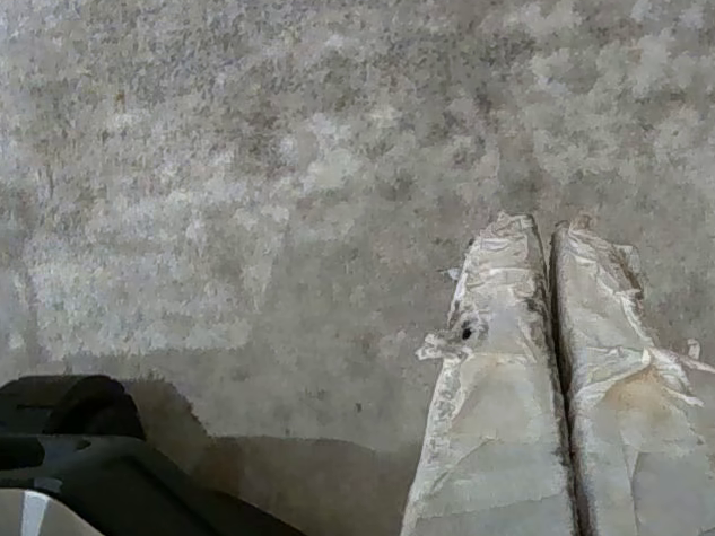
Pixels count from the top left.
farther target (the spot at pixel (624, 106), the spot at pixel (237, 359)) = The spot at pixel (237, 359).
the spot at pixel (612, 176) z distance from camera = 20.5 inches.
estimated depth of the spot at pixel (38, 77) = 24.3 inches.
